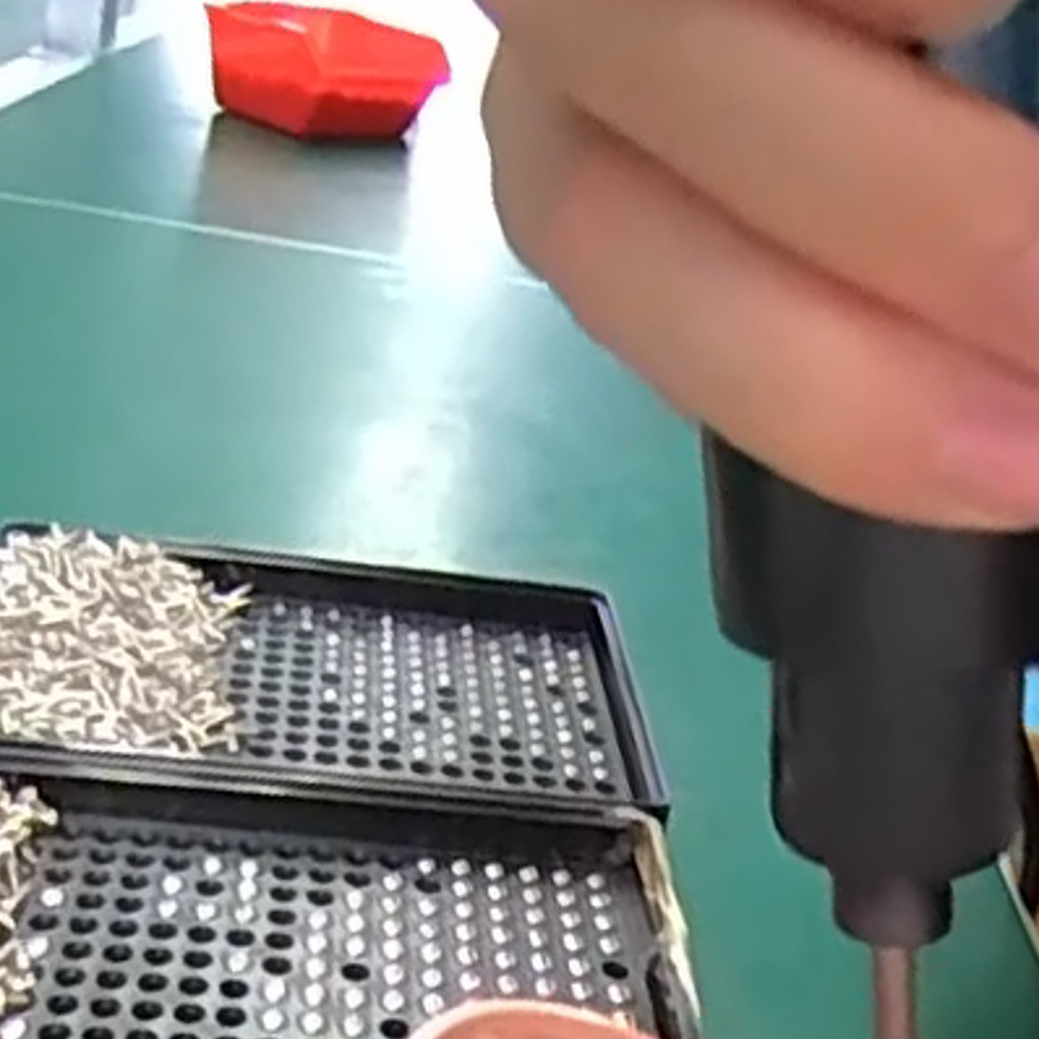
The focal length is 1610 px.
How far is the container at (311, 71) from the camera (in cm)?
96.3
